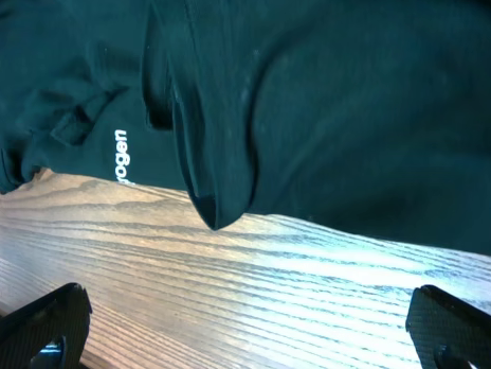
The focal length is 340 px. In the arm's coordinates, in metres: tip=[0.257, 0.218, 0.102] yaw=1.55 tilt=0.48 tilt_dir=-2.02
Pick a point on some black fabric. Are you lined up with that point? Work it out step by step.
Black fabric: pixel (363, 109)
Where the gripper would land: (333, 198)
Gap right in the picture ≈ 0.012 m
Gap up in the picture ≈ 0.049 m
Picture right, in the arm's axes = (cos(yaw), sin(yaw)) = (cos(1.55), sin(1.55)) = (0.021, 1.000)
Picture up, in the arm's axes = (-sin(yaw), cos(yaw)) = (-1.000, 0.021)
Move = gap right × picture right + gap up × picture up = 0.012 × (0.021, 1.000) + 0.049 × (-1.000, 0.021) = (-0.049, 0.013) m
Goal = tip + move = (0.257, 0.218) + (-0.049, 0.013) = (0.208, 0.231) m
Length of the move = √((-0.049)² + 0.013²) = 0.051 m
Lined up (within 0.02 m)? 0.051 ≥ 0.02, so no
